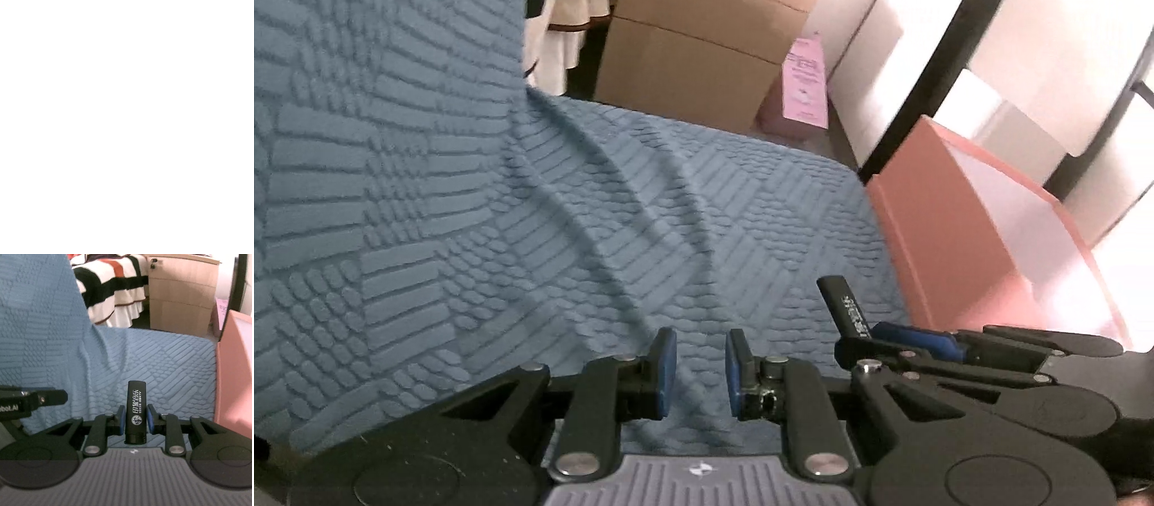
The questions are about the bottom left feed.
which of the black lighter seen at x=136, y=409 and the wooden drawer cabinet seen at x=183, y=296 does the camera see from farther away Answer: the wooden drawer cabinet
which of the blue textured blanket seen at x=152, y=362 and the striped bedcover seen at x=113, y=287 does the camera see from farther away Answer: the striped bedcover
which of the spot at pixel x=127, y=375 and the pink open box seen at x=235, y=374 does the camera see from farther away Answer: the spot at pixel x=127, y=375
